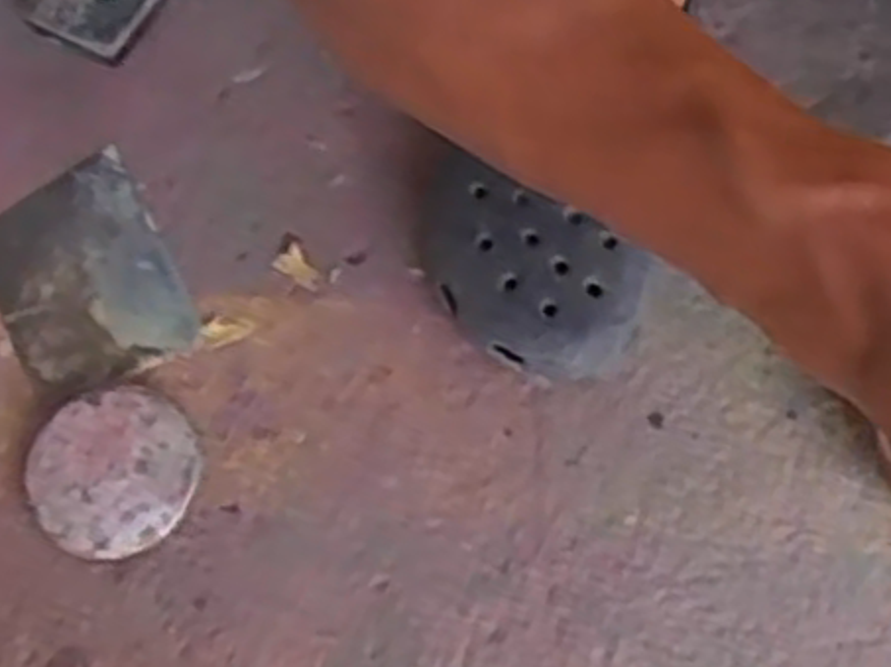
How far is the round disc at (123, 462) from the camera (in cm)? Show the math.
Edge pixels: (22, 476), (201, 476)
True size ≈ 8.2 cm
Apparent size = 201 - 22 = 179 px
Focal length ≈ 1290 px
Distance = focal length * true size / apparent size = 1290 * 8.2 / 179 = 59.1 cm
